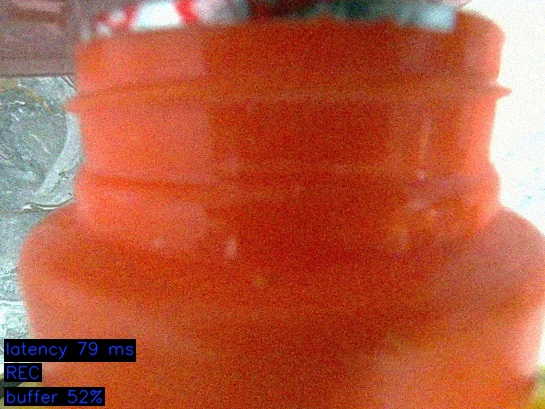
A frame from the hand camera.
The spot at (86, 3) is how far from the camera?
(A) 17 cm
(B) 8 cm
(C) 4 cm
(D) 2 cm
B
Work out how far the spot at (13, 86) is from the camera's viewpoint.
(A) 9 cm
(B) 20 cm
A
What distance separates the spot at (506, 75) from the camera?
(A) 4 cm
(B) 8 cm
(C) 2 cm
B
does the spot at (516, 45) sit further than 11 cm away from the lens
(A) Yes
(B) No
B
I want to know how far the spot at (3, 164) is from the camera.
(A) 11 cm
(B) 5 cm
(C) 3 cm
A
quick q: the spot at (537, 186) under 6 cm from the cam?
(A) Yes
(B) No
B
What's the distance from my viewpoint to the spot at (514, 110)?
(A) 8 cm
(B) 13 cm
A
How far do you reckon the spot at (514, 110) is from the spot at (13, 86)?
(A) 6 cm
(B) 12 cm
B
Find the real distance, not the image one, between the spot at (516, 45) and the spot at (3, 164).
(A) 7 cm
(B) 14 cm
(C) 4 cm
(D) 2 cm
B
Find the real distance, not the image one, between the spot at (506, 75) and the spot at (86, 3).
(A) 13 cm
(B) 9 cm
B
